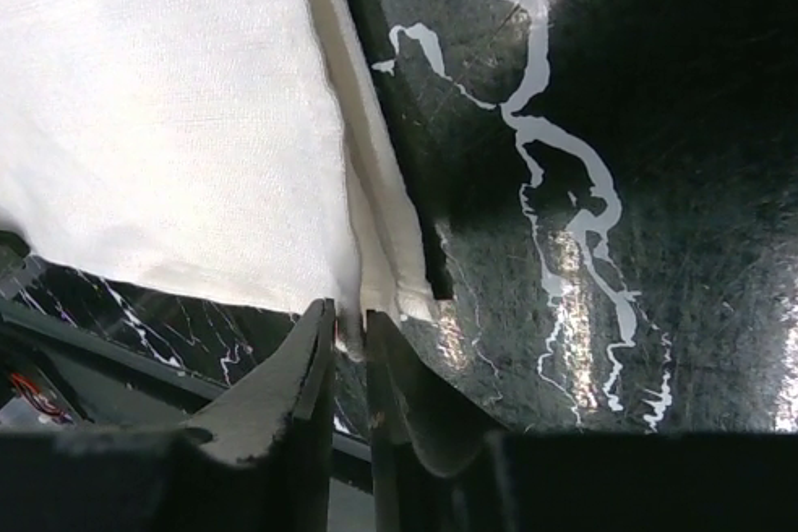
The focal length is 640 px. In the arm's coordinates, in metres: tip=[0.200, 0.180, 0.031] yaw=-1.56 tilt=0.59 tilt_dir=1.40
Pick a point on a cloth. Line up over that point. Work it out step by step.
Cloth: at (75, 34)
Spot straight below the gripper: (372, 289)
Offset right in the picture ≈ -0.098 m
Offset up in the picture ≈ 0.038 m
Picture right, in the arm's axes = (cos(yaw), sin(yaw)) = (cos(-1.56), sin(-1.56)) = (0.011, -1.000)
Picture up, in the arm's axes = (-sin(yaw), cos(yaw)) = (1.000, 0.011)
Move = offset right × picture right + offset up × picture up = -0.098 × (0.011, -1.000) + 0.038 × (1.000, 0.011) = (0.037, 0.098) m
Goal = tip + move = (0.200, 0.180) + (0.037, 0.098) = (0.237, 0.278) m
Length of the move = √(0.037² + 0.098²) = 0.105 m
Already lined up (within 0.02 m)? 0.105 ≥ 0.02, so no
